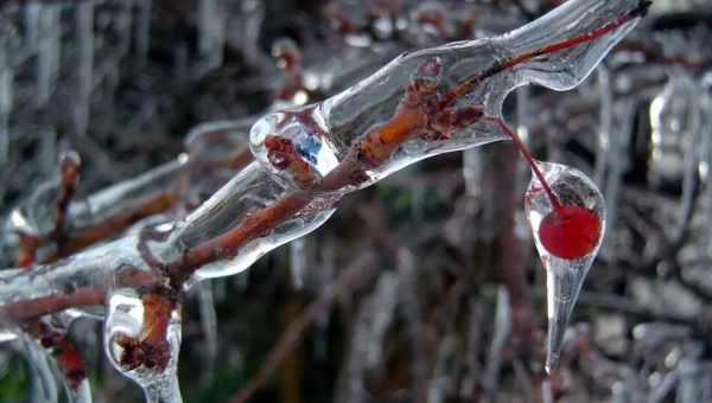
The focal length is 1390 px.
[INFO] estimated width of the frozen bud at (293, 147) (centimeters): 1.0
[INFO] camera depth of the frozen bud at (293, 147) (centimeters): 19.3
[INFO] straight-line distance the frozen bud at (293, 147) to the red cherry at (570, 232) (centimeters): 4.4
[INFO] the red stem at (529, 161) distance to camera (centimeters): 20.2
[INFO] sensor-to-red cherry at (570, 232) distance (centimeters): 20.6
